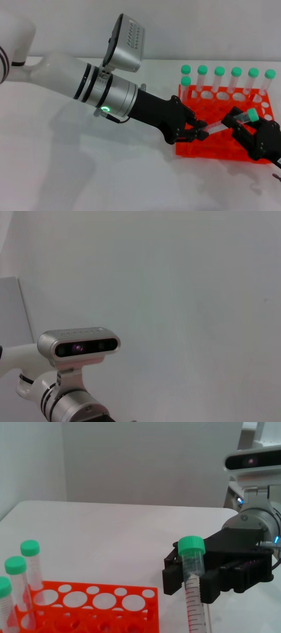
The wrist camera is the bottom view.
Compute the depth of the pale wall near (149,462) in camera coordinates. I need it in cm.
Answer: 111.0 centimetres from the camera.
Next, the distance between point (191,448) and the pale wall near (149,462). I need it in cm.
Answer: 17.7 centimetres
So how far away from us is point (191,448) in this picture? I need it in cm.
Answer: Maybe 108.6 centimetres.
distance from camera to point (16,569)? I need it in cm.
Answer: 28.5 centimetres, roughly.
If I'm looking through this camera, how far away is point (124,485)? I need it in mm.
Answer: That's 1160 millimetres.
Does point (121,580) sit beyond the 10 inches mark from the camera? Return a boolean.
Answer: true
